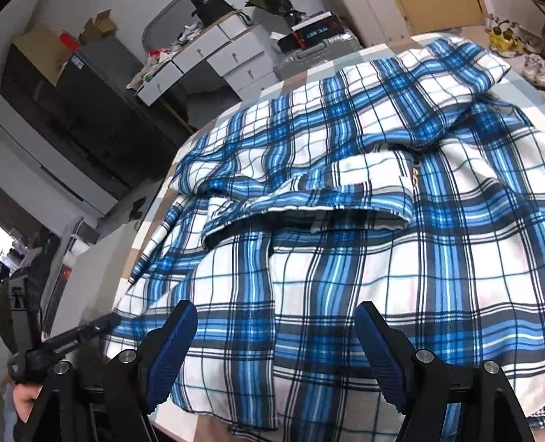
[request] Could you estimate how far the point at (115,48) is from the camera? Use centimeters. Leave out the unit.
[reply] 141.4
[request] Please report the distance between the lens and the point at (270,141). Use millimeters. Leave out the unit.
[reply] 323
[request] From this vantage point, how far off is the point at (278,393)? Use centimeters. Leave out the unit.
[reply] 15.2
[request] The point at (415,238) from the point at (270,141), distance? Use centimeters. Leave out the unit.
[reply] 22.7
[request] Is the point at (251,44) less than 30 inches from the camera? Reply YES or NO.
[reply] NO.
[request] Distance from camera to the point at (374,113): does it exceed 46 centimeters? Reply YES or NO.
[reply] NO.
